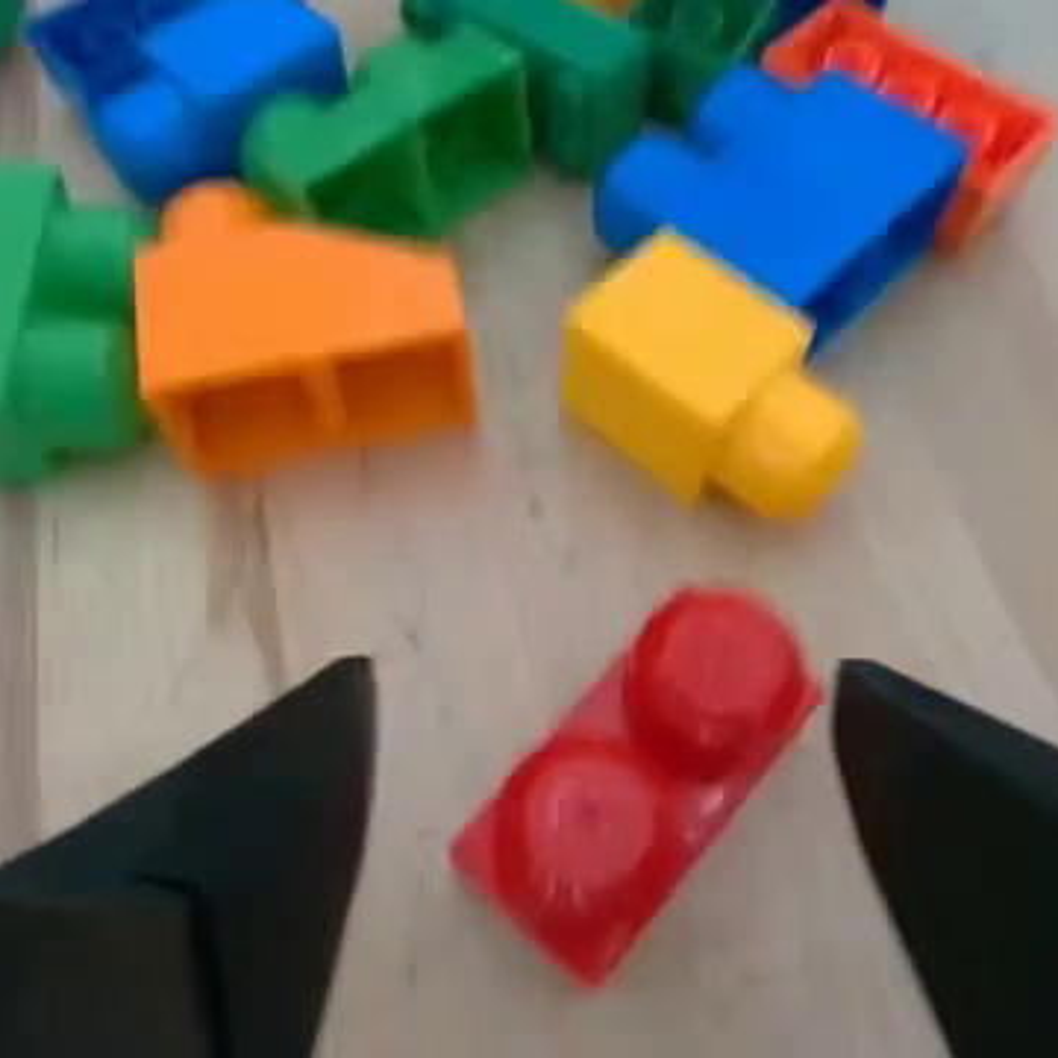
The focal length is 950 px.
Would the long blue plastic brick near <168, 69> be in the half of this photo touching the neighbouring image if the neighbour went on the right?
no
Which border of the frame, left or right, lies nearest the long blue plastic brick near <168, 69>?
left
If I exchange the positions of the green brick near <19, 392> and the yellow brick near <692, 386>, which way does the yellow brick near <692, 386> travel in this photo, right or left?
left
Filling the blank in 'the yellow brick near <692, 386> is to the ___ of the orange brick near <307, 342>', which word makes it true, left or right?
right
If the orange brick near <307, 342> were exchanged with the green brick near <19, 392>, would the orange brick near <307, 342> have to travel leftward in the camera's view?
yes
